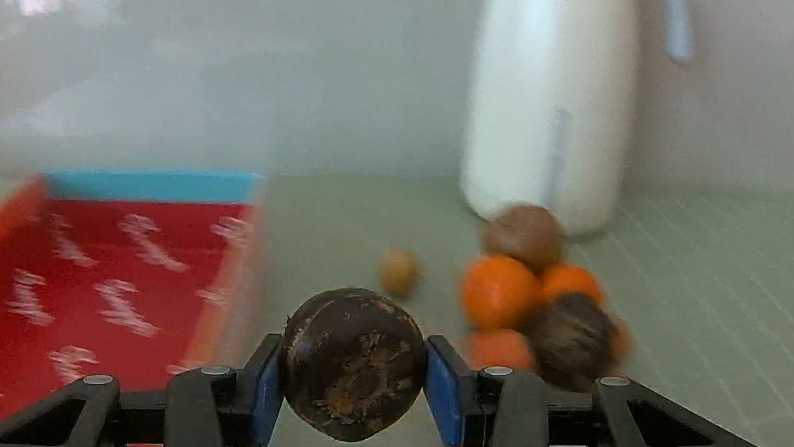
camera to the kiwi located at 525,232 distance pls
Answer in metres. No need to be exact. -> Maybe 0.29 metres.
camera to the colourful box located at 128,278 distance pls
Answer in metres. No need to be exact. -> Maybe 0.32 metres.
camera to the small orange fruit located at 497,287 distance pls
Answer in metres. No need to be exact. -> Maybe 0.27 metres.
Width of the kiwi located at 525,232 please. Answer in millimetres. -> Around 46 millimetres, I'd say.
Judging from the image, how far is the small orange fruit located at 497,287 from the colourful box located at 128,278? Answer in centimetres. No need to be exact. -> Just about 22 centimetres.
